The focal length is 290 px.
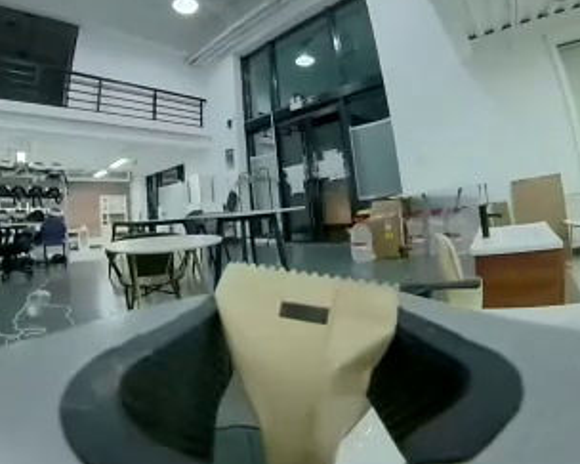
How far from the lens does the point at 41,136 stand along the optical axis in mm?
4228

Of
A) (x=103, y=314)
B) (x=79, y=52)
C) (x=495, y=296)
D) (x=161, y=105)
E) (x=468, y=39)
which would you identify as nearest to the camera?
(x=495, y=296)

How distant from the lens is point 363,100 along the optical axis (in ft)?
14.739

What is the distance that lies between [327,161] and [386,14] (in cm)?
275.2

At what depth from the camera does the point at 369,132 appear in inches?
178.10

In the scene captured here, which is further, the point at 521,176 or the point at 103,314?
the point at 521,176

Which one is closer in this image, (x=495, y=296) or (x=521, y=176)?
(x=495, y=296)

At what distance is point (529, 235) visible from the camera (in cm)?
126.0

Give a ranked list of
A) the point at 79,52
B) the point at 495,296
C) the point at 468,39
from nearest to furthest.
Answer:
1. the point at 495,296
2. the point at 468,39
3. the point at 79,52

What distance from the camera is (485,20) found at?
7.825 ft

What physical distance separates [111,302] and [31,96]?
485.3cm

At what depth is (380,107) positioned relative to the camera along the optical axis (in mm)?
4343

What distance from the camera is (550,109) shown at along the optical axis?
8.487ft

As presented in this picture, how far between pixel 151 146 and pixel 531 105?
7.015 m

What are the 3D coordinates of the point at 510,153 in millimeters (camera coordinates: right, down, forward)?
(2807, -840, 3031)

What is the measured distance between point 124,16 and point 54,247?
16.945 feet

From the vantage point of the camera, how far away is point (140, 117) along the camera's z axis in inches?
213.42

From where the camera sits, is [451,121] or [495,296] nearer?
[495,296]

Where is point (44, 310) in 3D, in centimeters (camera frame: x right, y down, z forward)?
(-209.6, 80.4, 213.6)

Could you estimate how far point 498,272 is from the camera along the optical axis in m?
1.176

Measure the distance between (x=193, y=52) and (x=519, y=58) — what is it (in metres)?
7.045

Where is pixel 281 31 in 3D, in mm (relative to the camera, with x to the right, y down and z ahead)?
(-195, -4249, 5153)

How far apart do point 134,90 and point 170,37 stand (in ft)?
5.977
